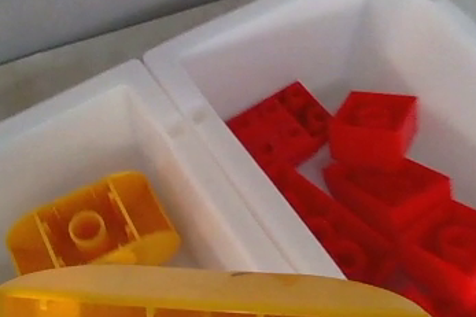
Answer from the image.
> Could you tell me whether the red lego at pixel (x=375, y=124) would fit into a gap 60 millimetres wide?
yep
> How far from the camera would you say the red lego at pixel (x=375, y=124) is? No need to be exact.
236 millimetres
> What's the depth to the yellow lego at pixel (x=113, y=220)? No need to be exact.
207 millimetres
